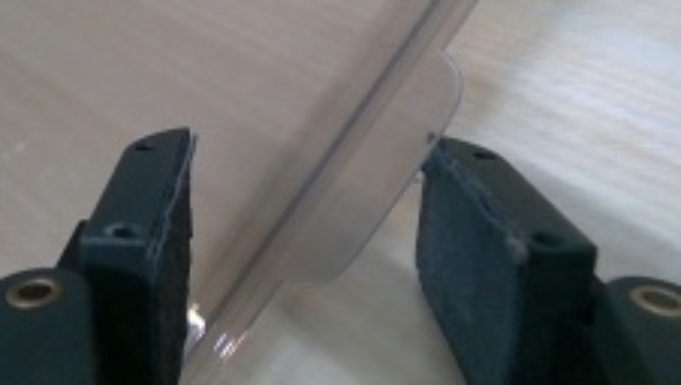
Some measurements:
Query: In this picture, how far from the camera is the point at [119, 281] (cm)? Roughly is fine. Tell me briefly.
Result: 7 cm.
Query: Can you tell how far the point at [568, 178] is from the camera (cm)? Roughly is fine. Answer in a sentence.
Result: Its depth is about 11 cm.
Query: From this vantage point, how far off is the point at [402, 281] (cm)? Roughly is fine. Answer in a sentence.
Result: I'd estimate 12 cm.
